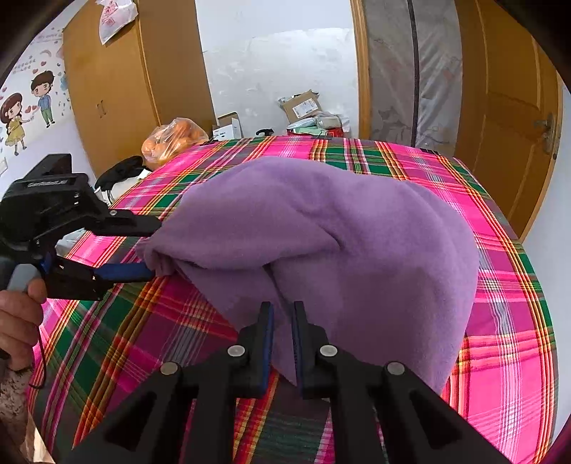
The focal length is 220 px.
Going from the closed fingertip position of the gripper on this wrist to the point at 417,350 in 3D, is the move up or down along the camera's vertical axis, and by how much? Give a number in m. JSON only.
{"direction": "down", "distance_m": 0.022}

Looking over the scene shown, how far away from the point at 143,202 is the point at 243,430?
0.398 metres

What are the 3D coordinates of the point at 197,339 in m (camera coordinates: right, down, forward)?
(-0.068, 0.070, 0.153)

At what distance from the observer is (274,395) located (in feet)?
0.391

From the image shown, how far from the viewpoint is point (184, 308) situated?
0.575ft

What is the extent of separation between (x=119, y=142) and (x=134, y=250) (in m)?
1.151

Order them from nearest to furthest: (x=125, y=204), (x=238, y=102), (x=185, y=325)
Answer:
(x=185, y=325)
(x=125, y=204)
(x=238, y=102)

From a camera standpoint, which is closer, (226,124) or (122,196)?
(122,196)

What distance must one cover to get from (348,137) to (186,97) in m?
1.008

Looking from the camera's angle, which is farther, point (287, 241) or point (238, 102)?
point (238, 102)

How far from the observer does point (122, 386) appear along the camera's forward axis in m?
0.119

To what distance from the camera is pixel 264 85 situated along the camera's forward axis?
1.080 metres

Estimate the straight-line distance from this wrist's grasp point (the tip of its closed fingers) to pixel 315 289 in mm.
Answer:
27

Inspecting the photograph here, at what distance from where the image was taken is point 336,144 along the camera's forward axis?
43.0cm

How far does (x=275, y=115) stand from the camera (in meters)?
1.219

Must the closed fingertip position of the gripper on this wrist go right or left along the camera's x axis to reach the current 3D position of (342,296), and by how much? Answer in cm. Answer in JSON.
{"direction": "right", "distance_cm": 3.8}

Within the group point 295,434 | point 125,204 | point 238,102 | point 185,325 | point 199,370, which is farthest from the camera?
point 238,102

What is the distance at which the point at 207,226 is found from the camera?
151 mm

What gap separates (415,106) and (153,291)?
180.1cm

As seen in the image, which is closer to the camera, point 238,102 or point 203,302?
point 203,302

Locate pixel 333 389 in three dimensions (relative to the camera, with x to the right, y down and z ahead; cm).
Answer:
(1.7, 4.8, 6.3)

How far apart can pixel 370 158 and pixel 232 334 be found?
378mm

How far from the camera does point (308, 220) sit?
15.4cm

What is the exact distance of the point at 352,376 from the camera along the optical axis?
0.063 metres

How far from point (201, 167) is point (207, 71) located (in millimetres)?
1227

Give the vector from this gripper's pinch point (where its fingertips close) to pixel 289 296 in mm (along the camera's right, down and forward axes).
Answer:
(3, -6, 14)

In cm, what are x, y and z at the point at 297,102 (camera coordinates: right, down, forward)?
(7.8, -82.8, 102.4)
